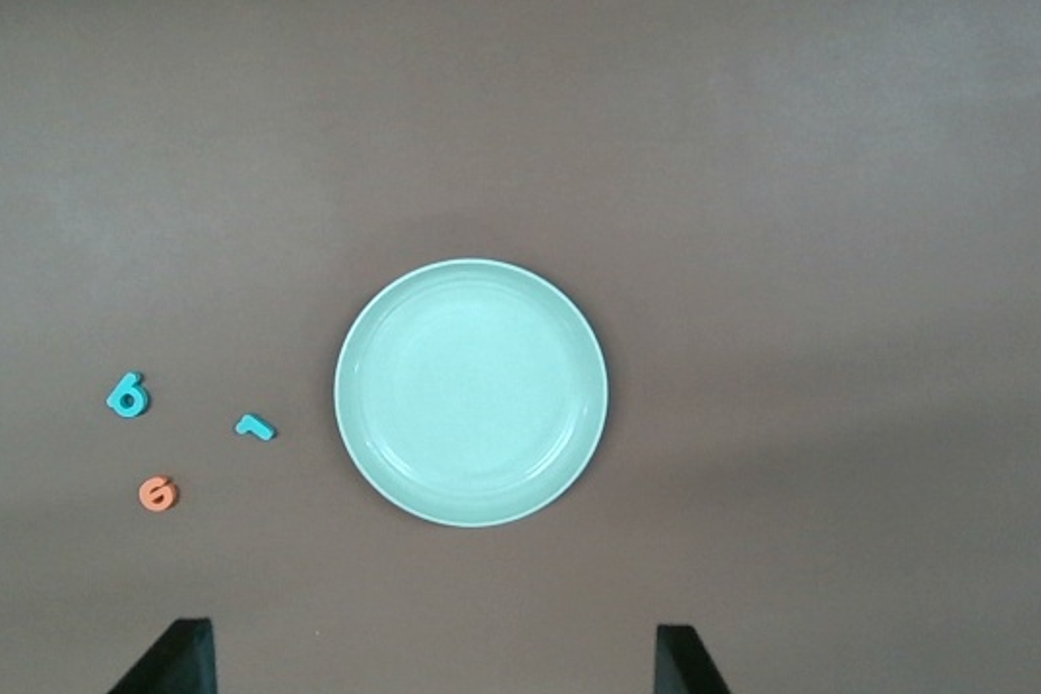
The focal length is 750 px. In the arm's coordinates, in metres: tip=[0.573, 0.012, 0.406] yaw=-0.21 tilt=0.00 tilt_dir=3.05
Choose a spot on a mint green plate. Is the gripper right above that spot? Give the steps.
Mint green plate: at (472, 373)
Going straight down, the gripper lands at: (473, 384)
Error right in the picture ≈ -0.002 m
Error up in the picture ≈ 0.008 m
Picture right, in the arm's axes = (cos(yaw), sin(yaw)) = (cos(-0.21), sin(-0.21)) = (0.978, -0.208)
Picture up, in the arm's axes = (-sin(yaw), cos(yaw)) = (0.208, 0.978)
Move = error right * picture right + error up * picture up = -0.002 * (0.978, -0.208) + 0.008 * (0.208, 0.978) = (0.000, 0.008) m
Goal = tip + move = (0.573, 0.012) + (0.000, 0.008) = (0.573, 0.020) m
Length of the move = sqrt(0.000^2 + 0.008^2) = 0.008 m
Lined up (within 0.02 m)? 0.008 < 0.02, so yes
